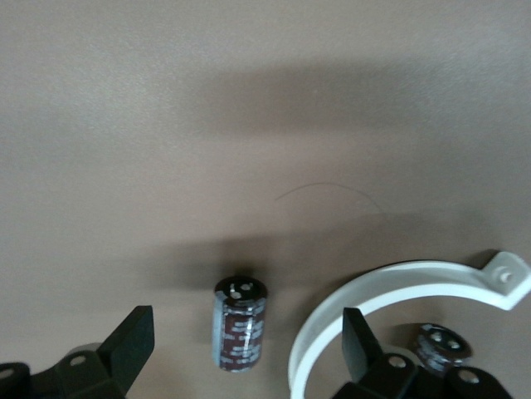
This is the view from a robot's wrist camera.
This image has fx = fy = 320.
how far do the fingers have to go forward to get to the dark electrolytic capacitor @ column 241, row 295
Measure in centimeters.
1.3 cm.
